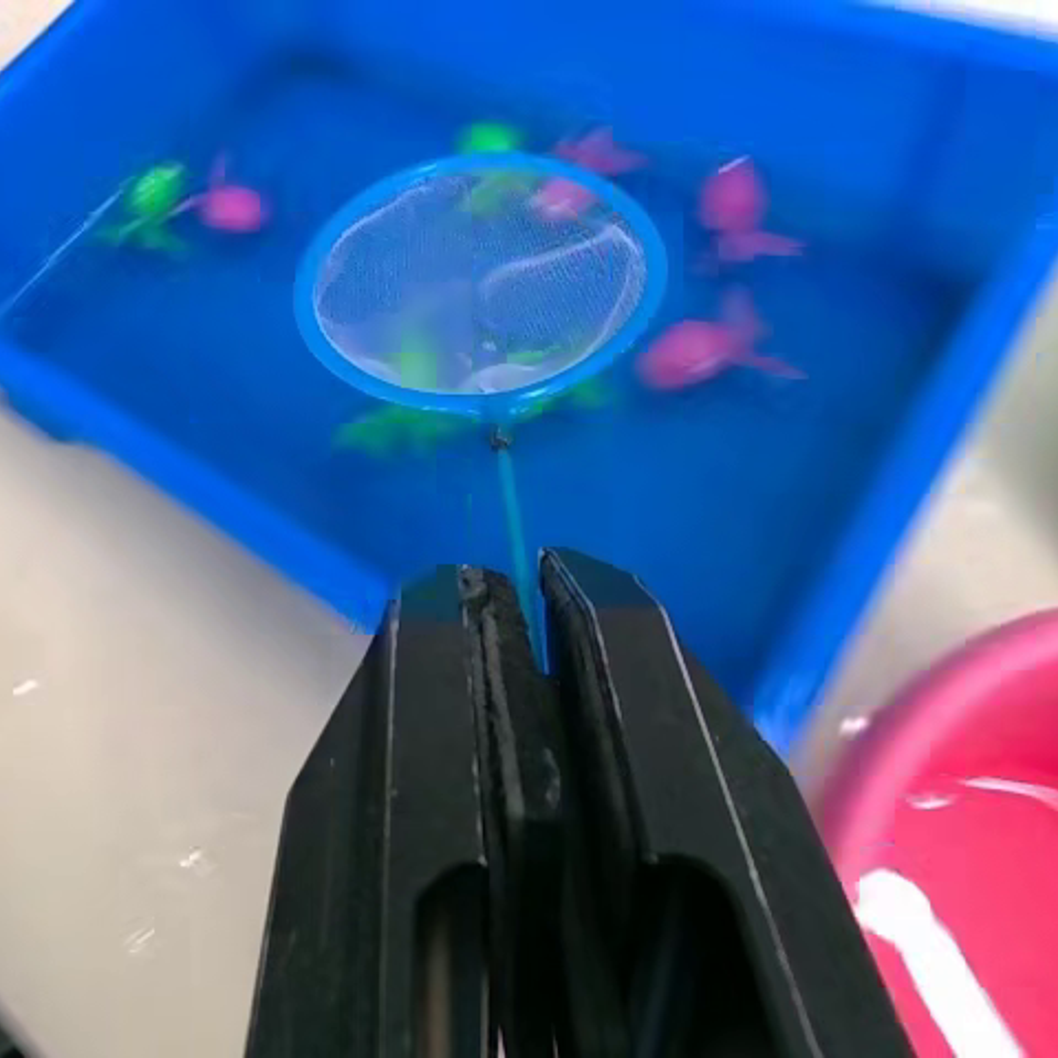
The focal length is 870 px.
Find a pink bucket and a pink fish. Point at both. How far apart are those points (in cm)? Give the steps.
Pink bucket: at (997, 816), depth ≈ 19.5 cm
Pink fish: at (732, 192), depth ≈ 25.6 cm
Gap in the image plane ≈ 17.1 cm
Depth gap = 25.6 − 19.5 = 6.1 cm
Distance = √(gap in the image plane² + depth gap²) = √(17.1² + 6.1²) = 18.2 cm
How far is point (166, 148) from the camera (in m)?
0.31
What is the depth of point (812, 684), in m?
0.15
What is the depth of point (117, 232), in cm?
30.9
